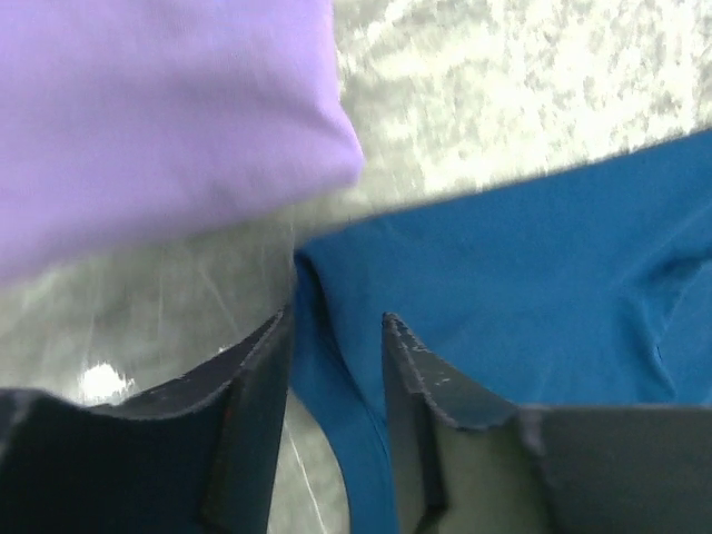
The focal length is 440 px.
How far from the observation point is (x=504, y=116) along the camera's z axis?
0.21 m

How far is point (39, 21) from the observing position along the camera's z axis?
11.1 cm

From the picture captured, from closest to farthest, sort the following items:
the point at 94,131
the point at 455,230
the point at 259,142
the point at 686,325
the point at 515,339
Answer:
the point at 94,131 < the point at 259,142 < the point at 455,230 < the point at 515,339 < the point at 686,325

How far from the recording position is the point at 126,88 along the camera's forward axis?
4.79 inches

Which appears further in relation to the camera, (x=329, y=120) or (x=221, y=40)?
(x=329, y=120)

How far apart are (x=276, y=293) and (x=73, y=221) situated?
0.07 meters

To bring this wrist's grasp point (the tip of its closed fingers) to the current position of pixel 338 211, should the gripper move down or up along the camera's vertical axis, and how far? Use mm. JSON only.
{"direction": "up", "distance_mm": 42}

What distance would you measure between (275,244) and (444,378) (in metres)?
0.10

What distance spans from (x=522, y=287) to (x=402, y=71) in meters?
0.13

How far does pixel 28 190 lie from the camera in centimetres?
11.7

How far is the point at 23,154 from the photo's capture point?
115mm

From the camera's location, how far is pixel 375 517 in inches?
8.81

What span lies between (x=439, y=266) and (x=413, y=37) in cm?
10.0

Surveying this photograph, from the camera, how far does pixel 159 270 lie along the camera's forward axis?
15.6cm

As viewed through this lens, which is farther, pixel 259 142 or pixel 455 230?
pixel 455 230

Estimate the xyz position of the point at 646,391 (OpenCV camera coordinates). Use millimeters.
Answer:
(201, 83, 296)

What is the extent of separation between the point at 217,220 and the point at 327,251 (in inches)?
1.95

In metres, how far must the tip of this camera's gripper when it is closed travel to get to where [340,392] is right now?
0.06

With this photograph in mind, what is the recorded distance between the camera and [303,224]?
0.574 feet

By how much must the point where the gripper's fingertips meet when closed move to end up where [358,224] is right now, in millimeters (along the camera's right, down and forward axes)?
(8, -37, 36)

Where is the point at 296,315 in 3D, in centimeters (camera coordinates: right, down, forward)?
(-2.4, 1.9, 18.3)

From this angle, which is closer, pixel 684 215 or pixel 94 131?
pixel 94 131

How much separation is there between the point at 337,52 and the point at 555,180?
5.26 inches

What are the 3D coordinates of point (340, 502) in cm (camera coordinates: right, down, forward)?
(-0.7, 11.4, 21.2)

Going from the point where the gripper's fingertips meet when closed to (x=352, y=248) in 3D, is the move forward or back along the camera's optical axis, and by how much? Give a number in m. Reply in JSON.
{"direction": "forward", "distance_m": 0.037}

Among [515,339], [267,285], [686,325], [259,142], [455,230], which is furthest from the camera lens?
[686,325]

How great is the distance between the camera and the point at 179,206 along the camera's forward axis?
0.457 feet
